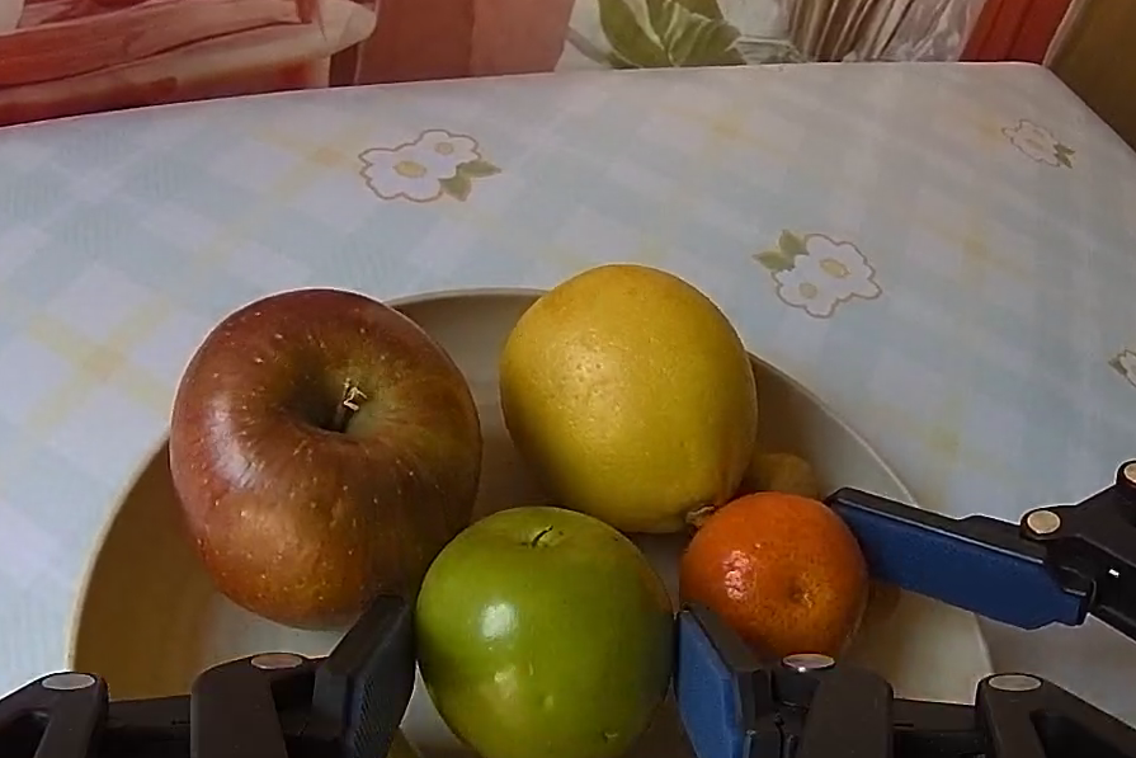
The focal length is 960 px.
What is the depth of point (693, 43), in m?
0.51
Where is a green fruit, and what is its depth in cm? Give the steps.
Pixel: (540, 610)
Endpoints: (418, 643), (672, 643)
Apparent size = 672 − 418 = 254 px
True size ≈ 3.8 cm
Distance = focal length × true size / apparent size = 960 × 3.8 / 254 = 14.4 cm
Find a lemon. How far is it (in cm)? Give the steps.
Pixel: (623, 368)
Endpoints: (528, 464), (736, 335)
Apparent size = √((736 − 528)² + (464 − 335)²) = 245 px
True size ≈ 5.2 cm
Distance = focal length × true size / apparent size = 960 × 5.2 / 245 = 20.4 cm
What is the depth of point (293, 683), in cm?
10.5
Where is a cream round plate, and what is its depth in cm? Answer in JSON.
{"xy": [151, 615], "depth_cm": 17.4}
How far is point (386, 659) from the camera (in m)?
0.12
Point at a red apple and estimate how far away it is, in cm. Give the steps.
Pixel: (320, 425)
Endpoints: (180, 506), (472, 399)
Apparent size = √((472 − 180)² + (506 − 399)²) = 311 px
True size ≈ 5.8 cm
Distance = focal length × true size / apparent size = 960 × 5.8 / 311 = 17.9 cm
